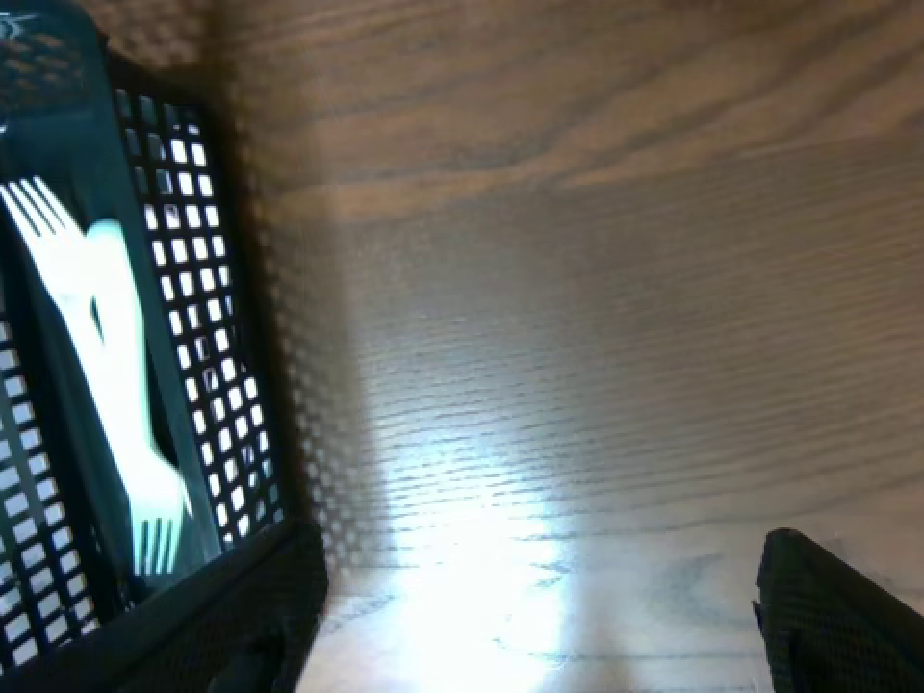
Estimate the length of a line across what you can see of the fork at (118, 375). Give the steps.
Actual span: about 16.6 cm
Edges: (55, 196), (179, 545)
Span in pixels = sqrt((179 - 55)^2 + (545 - 196)^2) = 370 px
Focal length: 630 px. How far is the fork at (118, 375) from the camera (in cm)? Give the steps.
Distance from the camera = focal length * actual span / span in pixels = 630 * 16.6 / 370 = 28.3 cm
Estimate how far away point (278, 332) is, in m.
0.29
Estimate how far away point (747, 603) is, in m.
0.30
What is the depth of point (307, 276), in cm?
28.3
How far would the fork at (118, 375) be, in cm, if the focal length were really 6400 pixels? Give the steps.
Distance from the camera = focal length * actual span / span in pixels = 6400 * 16.6 / 370 = 287.1 cm
